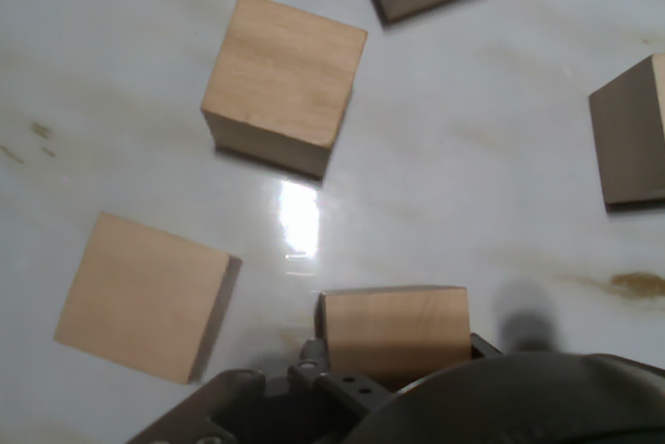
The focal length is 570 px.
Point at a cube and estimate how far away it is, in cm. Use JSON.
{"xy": [152, 283], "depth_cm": 20.1}
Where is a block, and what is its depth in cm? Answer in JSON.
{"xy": [287, 63], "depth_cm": 21.0}
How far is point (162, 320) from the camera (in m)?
0.200
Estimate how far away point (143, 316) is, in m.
0.200
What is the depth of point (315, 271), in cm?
25.0
